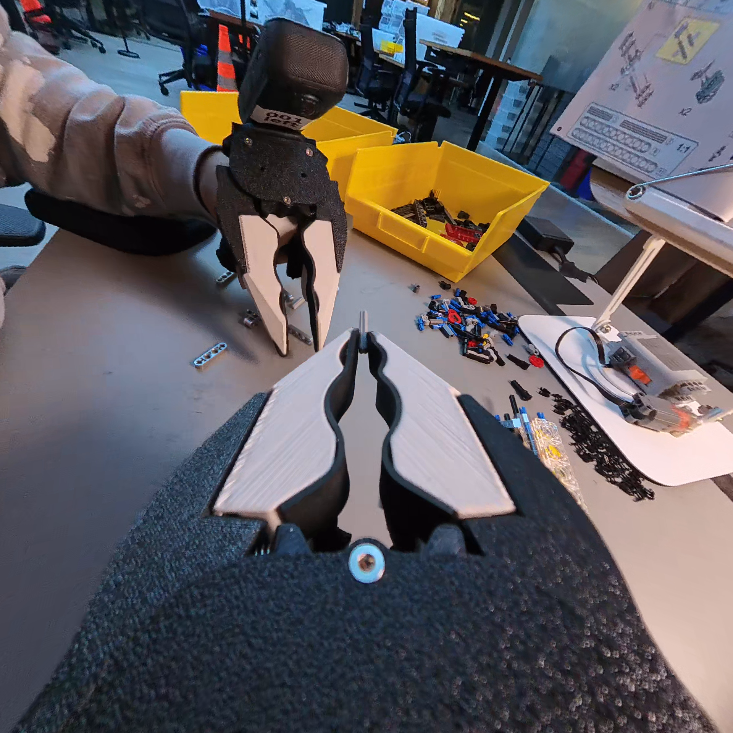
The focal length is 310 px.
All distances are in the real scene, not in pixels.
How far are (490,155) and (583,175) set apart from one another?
1.350 meters

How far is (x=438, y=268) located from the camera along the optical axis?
42.6 centimetres

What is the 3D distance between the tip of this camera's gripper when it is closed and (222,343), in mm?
165

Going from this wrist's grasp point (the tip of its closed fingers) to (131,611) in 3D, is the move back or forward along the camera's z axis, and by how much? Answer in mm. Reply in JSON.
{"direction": "back", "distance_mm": 103}

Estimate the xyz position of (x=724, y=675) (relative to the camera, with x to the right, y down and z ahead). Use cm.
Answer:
(20.8, 17.9, 17.8)

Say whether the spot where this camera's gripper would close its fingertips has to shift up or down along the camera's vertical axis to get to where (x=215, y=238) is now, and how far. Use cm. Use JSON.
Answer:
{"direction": "up", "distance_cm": 14.4}

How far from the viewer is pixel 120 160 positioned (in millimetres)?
267

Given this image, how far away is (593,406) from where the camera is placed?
30.9 cm

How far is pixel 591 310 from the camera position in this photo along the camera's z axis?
464 millimetres

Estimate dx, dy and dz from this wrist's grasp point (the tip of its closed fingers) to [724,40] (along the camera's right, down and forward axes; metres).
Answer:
(0.262, -0.225, 0.073)

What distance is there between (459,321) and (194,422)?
288 millimetres

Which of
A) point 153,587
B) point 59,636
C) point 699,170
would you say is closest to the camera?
point 153,587

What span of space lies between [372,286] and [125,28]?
6.792m

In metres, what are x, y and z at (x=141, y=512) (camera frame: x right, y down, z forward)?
(-0.127, 0.082, 0.173)

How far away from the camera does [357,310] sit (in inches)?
13.45

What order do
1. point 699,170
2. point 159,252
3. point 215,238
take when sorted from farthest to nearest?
point 215,238
point 159,252
point 699,170

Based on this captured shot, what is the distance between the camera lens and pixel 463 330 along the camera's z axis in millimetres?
346

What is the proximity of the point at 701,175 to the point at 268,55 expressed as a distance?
317 mm

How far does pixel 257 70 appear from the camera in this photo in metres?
0.164

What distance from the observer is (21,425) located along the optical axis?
19.0 centimetres

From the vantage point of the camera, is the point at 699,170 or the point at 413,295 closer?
the point at 699,170

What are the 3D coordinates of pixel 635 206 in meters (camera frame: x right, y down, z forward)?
(0.238, -0.141, 0.272)

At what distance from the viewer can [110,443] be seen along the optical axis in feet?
0.637

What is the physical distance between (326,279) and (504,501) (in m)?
0.212

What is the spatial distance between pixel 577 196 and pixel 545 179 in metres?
0.581

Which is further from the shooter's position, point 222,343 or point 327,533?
point 222,343

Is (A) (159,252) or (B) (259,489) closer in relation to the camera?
(B) (259,489)
